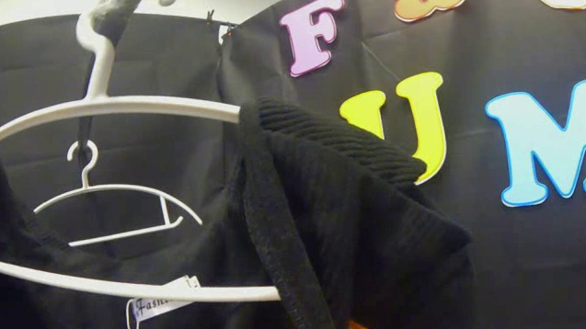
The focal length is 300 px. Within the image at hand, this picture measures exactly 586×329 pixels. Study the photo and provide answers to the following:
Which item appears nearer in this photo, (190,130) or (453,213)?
(453,213)

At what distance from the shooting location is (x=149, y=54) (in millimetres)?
1091

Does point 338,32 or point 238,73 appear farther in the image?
point 238,73

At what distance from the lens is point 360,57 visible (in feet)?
2.629

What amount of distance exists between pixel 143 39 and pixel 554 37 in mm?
1443

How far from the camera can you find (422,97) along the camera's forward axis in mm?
664

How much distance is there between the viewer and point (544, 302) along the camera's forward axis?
40.5 centimetres

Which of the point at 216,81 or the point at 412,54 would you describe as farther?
the point at 216,81

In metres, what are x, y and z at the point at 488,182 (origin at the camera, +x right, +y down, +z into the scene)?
(0.436, 0.035, 0.550)

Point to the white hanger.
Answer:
(111,108)

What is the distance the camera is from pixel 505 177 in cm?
52.1

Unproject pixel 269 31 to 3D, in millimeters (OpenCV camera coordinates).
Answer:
(-115, -614, 1075)

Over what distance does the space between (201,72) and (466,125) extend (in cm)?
110.2

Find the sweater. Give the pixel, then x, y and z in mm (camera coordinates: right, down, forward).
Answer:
(341, 228), at (20, 29, 114)

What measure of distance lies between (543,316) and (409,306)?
65.6cm

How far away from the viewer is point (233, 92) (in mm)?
1115

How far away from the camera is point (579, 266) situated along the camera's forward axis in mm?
362

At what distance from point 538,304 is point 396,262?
662mm

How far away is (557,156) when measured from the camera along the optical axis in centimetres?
43.3
